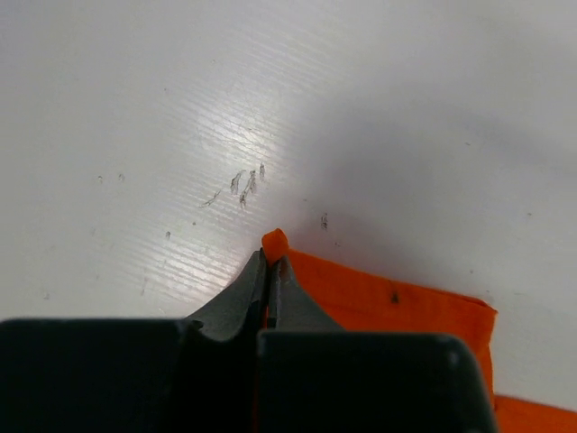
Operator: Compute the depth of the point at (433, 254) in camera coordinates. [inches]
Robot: Its depth is about 7.9 in.
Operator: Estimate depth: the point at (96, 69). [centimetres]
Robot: Roughly 18.9 cm.
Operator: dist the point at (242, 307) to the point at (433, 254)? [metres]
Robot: It comes to 0.147 m.
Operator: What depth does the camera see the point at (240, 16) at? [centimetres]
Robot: Roughly 18.1 cm from the viewpoint.
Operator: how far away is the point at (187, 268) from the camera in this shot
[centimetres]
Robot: Its depth is about 20.7 cm.
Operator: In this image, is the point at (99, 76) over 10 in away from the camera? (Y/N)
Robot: N
